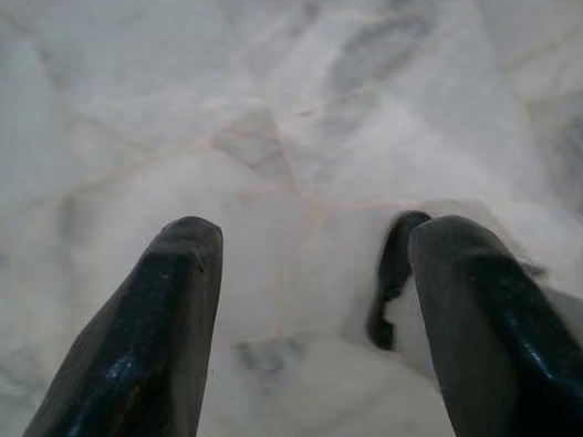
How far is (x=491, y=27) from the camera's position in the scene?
62.1cm

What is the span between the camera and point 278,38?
2.085ft

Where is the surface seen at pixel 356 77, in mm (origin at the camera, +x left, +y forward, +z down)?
(-91, 629, -199)

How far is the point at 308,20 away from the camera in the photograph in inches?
24.93

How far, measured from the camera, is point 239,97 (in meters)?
0.638

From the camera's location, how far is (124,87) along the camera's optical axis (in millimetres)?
649

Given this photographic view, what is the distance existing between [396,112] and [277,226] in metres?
0.231

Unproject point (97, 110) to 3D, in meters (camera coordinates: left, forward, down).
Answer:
(0.286, 0.653, -0.161)

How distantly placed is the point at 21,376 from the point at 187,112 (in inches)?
18.61

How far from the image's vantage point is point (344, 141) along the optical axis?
0.629 metres

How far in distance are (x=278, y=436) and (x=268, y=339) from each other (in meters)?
0.138

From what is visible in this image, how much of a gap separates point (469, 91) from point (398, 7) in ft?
0.508

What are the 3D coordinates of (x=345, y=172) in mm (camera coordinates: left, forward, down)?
(-75, 628, -66)

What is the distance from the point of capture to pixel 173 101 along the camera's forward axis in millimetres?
643

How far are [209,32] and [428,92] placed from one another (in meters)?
0.324

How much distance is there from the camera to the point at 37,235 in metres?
0.673

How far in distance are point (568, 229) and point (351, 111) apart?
0.337 m

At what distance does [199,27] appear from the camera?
642 mm
